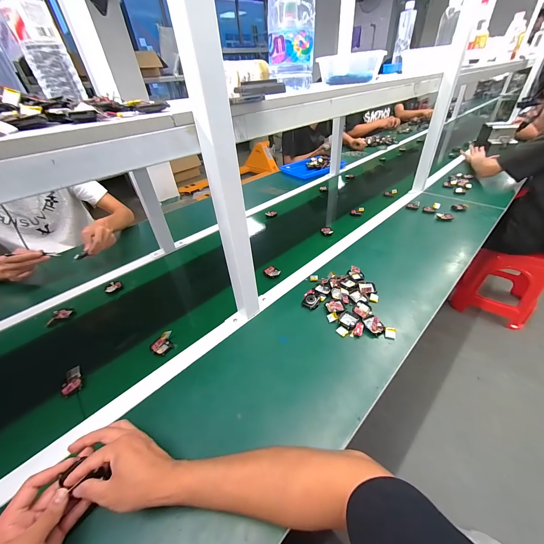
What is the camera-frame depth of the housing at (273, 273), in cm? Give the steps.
Opposite edges: (263, 272), (280, 272)
Physical span parallel to the image plane ≈ 5.1 cm
Apparent span = 280 - 263 = 17 px
Focal length ≈ 250 px
Depth = focal length × physical span / apparent span = 250 × 5.1 / 17 = 75.0 cm
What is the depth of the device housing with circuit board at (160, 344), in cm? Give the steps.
Opposite edges: (151, 351), (171, 331)
Physical span parallel to the image plane ≈ 6.3 cm
Apparent span = √((171 - 151)² + (351 - 331)²) = 28 px
Depth = focal length × physical span / apparent span = 250 × 6.3 / 28 = 56.2 cm
